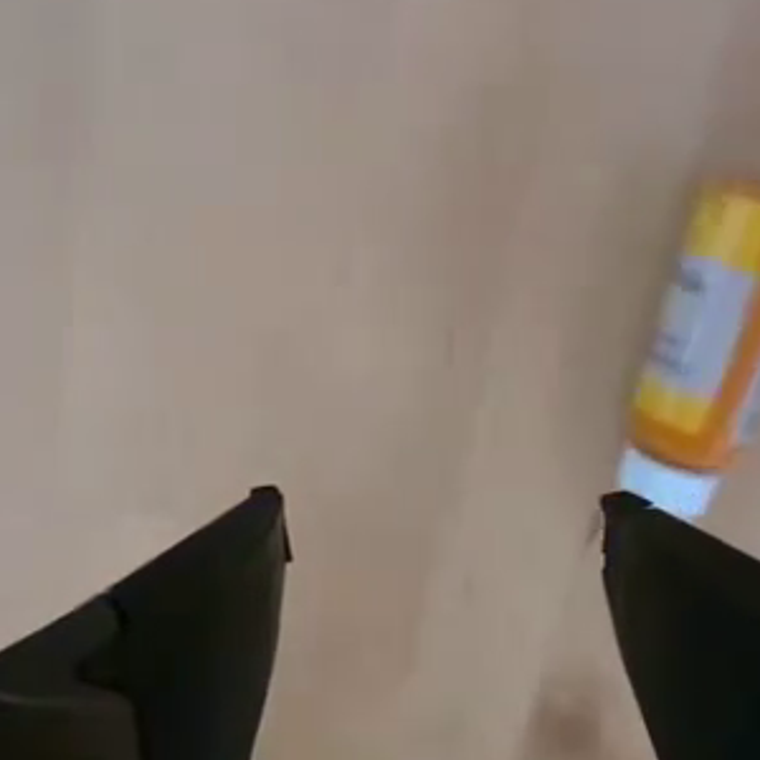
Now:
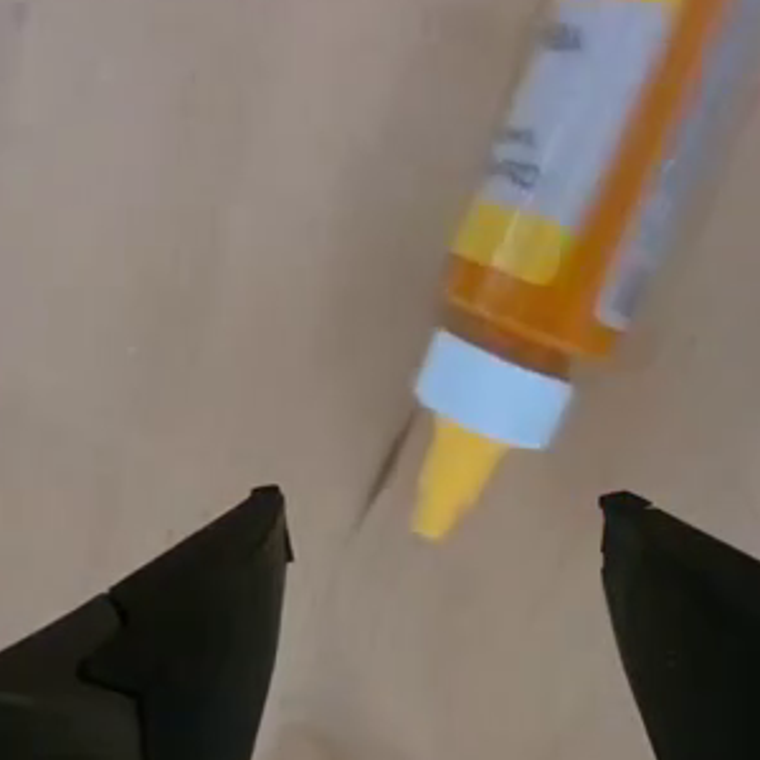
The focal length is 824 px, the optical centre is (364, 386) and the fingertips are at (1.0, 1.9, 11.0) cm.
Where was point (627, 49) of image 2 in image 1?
[733, 296]
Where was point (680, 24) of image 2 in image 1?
out of view
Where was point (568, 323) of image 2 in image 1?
[712, 451]
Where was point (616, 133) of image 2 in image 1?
[723, 342]
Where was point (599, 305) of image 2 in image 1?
[731, 437]
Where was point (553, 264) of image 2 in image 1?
[699, 421]
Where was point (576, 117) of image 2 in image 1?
[704, 332]
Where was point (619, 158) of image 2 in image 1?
[726, 355]
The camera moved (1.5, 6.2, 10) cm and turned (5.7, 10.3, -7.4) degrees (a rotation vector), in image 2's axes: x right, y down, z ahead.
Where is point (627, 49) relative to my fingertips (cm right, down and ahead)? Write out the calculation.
Match in image 1: (733, 296)
Lens distortion: small
Without the rotation = (733, 296) rotated by (-5.7, -10.3, 7.4) degrees = (569, 417)
Disparity in y = 417 − 49 = 368 px
Pixels from centre = 417 − 386 = 31 px
Depth = (focal length × move down − pixels from centre × move ahead) ÷ disparity = (824 × 6.2 − 31 × 10) ÷ 368 = (5108.8 − 310) ÷ 368 = 4798.8 ÷ 368 = 13.0 cm
Right of the camera = (x − centre x) × depth ÷ focal length = (627 − 364) × 13.0 ÷ 824 = 4.1 cm
Down from the camera = (y − centre y) × depth ÷ focal length = (49 − 386) × 13.0 ÷ 824 = -5.3 cm
From the fingertips = (right, down, depth) − fingertips = (4.1, -5.3, 13.0) − (1.0, 1.9, 11.0) = (3.1, -7.2, 2.0) cm
Would the fingertips close on that exact spot? no
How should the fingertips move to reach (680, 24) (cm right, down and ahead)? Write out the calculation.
Match in image 1: out of view, so can't triangulate
Depth ≈ 13.1 cm
Right of the camera = (x − centre x) × depth ÷ focal length = (680 − 364) × 13.1 ÷ 824 = 5.0 cm
Down from the camera = (y − centre y) × depth ÷ focal length = (24 − 386) × 13.1 ÷ 824 = -5.8 cm
From the fingertips = (right, down, depth) − fingertips = (5.0, -5.8, 13.1) − (1.0, 1.9, 11.0) = (4.0, -7.7, 2.1) cm
Would the fingertips close on that exact spot? no
